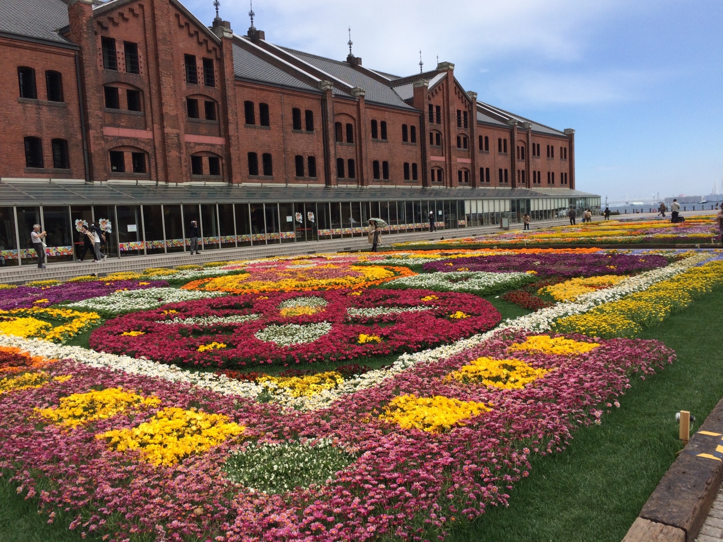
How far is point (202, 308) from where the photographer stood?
44.8 ft

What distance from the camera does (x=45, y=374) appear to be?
28.0 feet

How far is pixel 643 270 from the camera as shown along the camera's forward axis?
17.0 metres

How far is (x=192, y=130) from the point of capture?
119 ft

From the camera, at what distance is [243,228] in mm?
34438

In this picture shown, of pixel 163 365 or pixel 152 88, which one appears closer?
pixel 163 365

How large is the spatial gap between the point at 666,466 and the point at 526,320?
19.5ft

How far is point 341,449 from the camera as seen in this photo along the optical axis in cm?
557

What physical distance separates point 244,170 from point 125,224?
12.0 m

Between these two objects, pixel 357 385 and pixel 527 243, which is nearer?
pixel 357 385

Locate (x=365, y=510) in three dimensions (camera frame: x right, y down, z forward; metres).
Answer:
(0.03, 1.92, 4.34)

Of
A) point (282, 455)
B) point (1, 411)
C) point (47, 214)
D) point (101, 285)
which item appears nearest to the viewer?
point (282, 455)

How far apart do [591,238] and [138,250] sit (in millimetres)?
24546

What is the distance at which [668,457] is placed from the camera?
5207 millimetres

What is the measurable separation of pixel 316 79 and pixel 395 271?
3032 centimetres

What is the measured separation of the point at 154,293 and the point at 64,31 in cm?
2417

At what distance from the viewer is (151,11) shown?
3412cm

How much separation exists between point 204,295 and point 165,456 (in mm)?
10849

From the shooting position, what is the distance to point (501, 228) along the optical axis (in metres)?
51.3

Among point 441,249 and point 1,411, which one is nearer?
point 1,411

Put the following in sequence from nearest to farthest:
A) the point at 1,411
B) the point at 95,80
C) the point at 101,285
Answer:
the point at 1,411, the point at 101,285, the point at 95,80

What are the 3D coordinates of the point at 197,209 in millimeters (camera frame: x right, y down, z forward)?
(-9739, -3684, 32281)

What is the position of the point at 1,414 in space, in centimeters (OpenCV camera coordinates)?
(-455, 181, 684)
